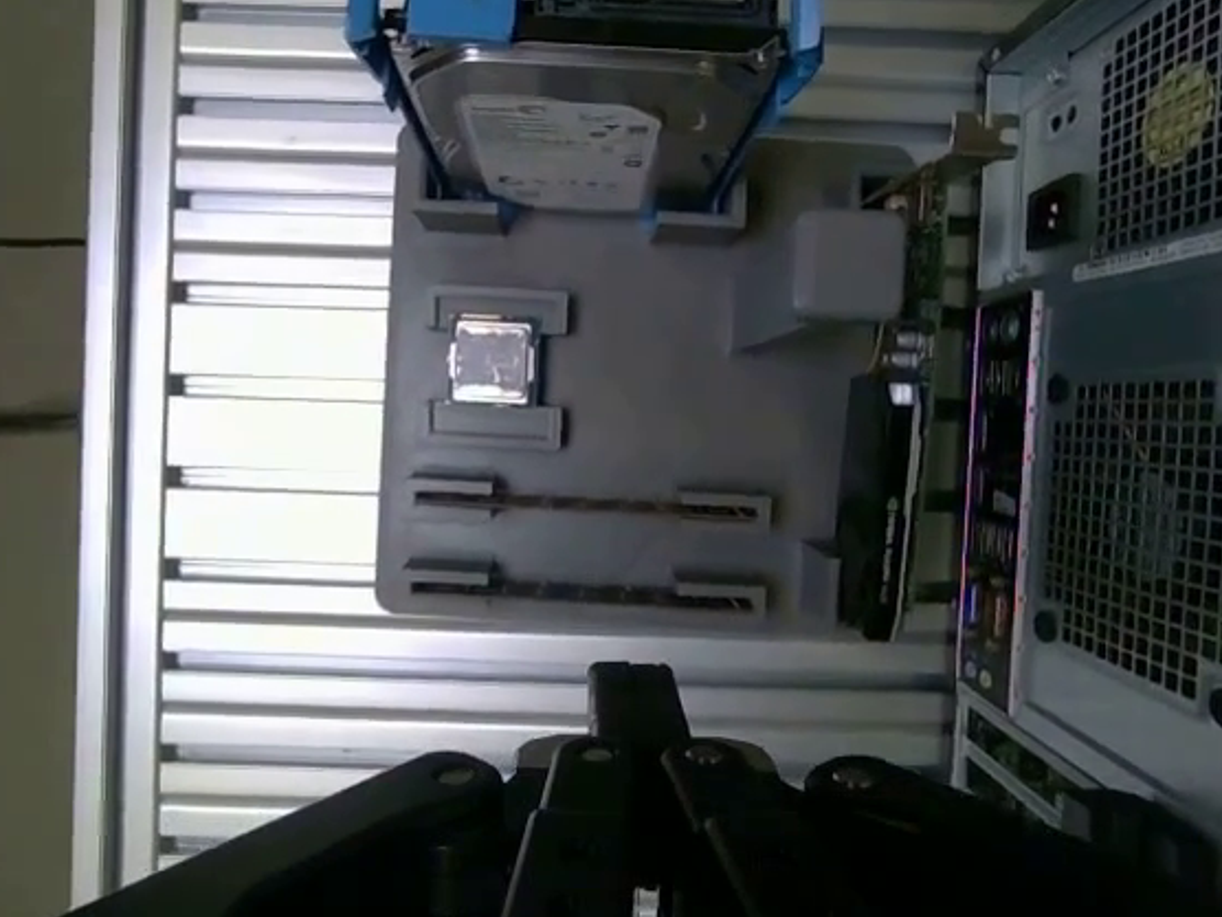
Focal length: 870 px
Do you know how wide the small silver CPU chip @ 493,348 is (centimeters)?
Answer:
3.4 cm
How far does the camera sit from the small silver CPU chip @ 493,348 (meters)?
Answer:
0.351 m
